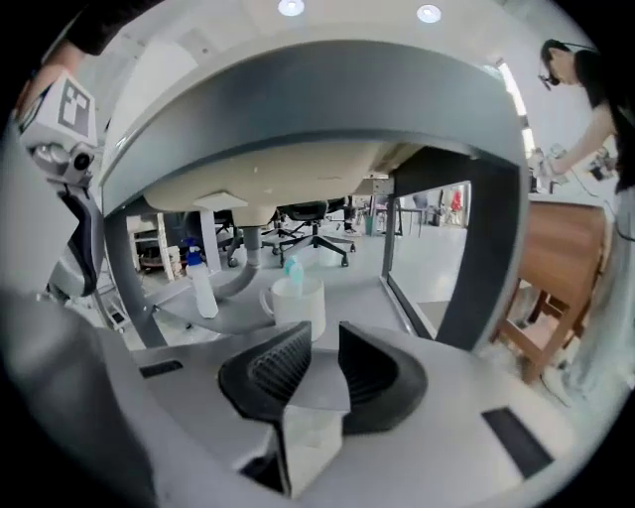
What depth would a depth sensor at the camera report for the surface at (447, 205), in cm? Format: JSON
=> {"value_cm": 366.1}
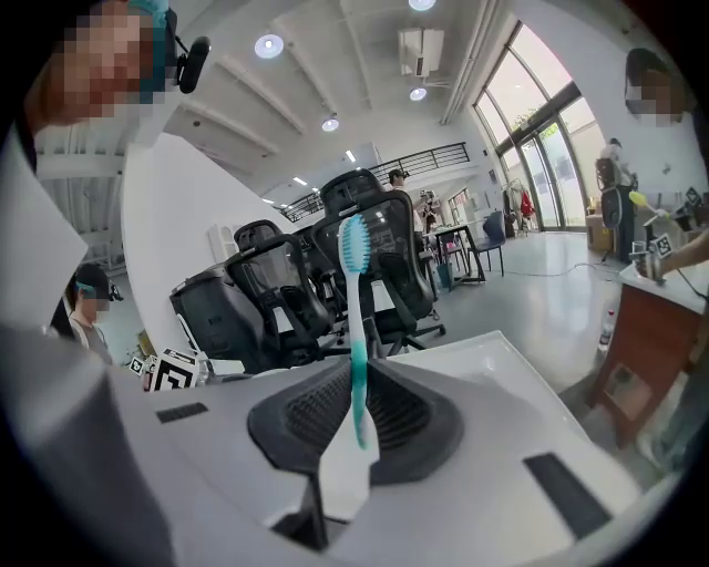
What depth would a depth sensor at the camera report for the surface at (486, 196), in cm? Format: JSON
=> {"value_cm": 444.4}
